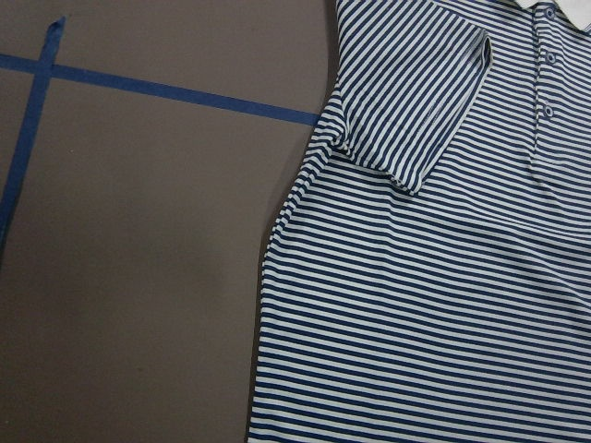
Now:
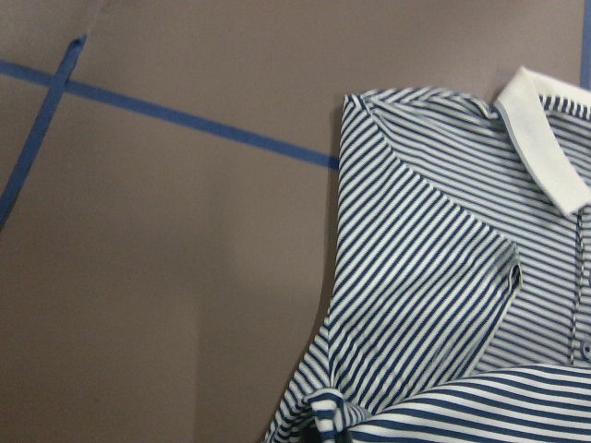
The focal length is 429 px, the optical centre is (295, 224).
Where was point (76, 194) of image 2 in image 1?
[82, 179]
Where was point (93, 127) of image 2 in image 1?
[88, 110]
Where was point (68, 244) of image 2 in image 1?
[83, 229]
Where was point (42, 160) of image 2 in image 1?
[40, 148]
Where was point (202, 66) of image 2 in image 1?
[188, 40]
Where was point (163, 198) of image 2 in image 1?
[171, 174]
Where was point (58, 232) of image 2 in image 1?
[70, 218]
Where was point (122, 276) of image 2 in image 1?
[143, 254]
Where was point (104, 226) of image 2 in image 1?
[117, 207]
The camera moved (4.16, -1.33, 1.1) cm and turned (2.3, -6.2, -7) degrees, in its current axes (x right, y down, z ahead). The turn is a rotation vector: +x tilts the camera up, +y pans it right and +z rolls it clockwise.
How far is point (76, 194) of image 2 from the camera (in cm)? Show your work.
Match in image 1: (82, 179)
Lens distortion: small
With the camera's turn undone = (82, 179) rotated by (-2.3, 6.2, 7) degrees = (143, 176)
Disparity in x = 143 − 76 = 67 px
Pixels from centre = 143 − 295 = -152 px
Depth = (focal length × move right − pixels from centre × move ahead) ÷ disparity = (429 × 4.16 − (-152) × 1.1) ÷ 67 = (1784.64 − (-167.2)) ÷ 67 = 1951.84 ÷ 67 = 29.1 cm
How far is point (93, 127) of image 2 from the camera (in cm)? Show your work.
Match in image 1: (88, 110)
Lens distortion: small
With the camera's turn undone = (88, 110) rotated by (-2.3, 6.2, 7) degrees = (158, 112)
Disparity in x = 158 − 93 = 65 px
Pixels from centre = 158 − 295 = -137 px
Depth = (focal length × move right − pixels from centre × move ahead) ÷ disparity = (429 × 4.16 − (-137) × 1.1) ÷ 65 = (1784.64 − (-150.7)) ÷ 65 = 1935.34 ÷ 65 = 29.8 cm
